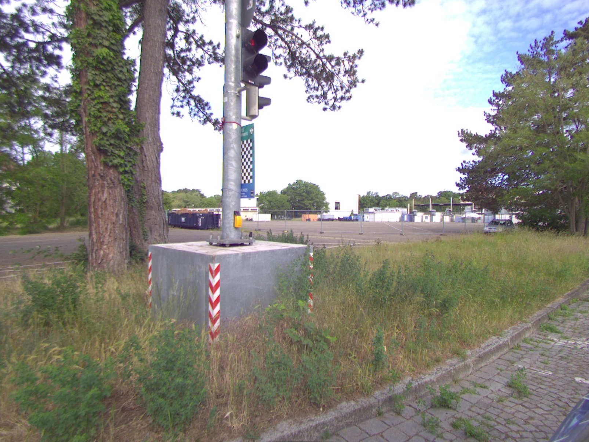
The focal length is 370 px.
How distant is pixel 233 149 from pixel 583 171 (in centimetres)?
2839

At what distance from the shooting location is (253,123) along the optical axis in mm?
4284

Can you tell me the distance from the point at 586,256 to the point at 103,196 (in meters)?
13.0

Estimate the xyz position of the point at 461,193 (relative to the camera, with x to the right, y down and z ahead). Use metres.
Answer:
(16.62, -2.62, 36.14)

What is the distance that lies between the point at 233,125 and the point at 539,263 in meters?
8.84

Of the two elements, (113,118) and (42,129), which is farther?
(42,129)

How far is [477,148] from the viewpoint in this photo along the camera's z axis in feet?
123

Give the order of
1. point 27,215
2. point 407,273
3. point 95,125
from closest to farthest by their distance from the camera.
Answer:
point 95,125 → point 407,273 → point 27,215

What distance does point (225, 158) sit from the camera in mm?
4325

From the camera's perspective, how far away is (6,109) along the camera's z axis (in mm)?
10956

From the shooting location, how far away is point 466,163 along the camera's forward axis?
1399 inches

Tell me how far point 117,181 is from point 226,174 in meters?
2.92

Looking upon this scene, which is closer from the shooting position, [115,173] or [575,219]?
[115,173]

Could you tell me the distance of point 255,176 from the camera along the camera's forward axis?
4288 mm

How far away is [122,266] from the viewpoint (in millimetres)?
6335

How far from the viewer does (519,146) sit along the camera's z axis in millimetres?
29008

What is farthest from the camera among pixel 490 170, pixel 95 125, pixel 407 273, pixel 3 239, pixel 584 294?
pixel 490 170

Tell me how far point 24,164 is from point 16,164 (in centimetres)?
494

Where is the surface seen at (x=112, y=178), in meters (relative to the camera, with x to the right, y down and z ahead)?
(-3.05, -0.68, 6.16)

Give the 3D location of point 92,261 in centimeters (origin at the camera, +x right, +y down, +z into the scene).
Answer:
(-340, 65, 621)

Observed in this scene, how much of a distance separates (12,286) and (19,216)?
61.9ft

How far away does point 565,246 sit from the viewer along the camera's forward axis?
10.6 m

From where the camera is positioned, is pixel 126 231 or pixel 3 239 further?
pixel 3 239
